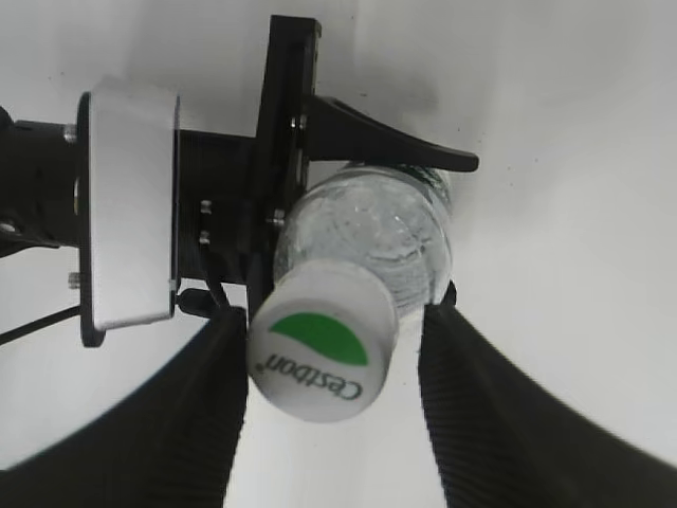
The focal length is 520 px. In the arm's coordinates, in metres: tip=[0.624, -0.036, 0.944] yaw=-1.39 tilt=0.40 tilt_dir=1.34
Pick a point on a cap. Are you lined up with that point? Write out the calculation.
Cap: pixel (319, 356)
Spot straight below the gripper: (336, 343)
Error right in the image ≈ 0.004 m
Error up in the image ≈ 0.008 m (measured parallel to the ground, though from here the point appears below the landing spot)
Image right, in the arm's axes = (cos(yaw), sin(yaw)) = (cos(-1.39), sin(-1.39)) = (0.180, -0.984)
Image up, in the arm's axes = (-sin(yaw), cos(yaw)) = (0.984, 0.180)
Move = error right * image right + error up * image up = 0.004 * (0.180, -0.984) + 0.008 * (0.984, 0.180) = (0.009, -0.002) m
New position = tip + move = (0.624, -0.036) + (0.009, -0.002) = (0.633, -0.038) m
Distance to move = sqrt(0.009^2 + (-0.002)^2) = 0.009 m
Lined up (within 0.02 m)? 0.009 < 0.02, so yes
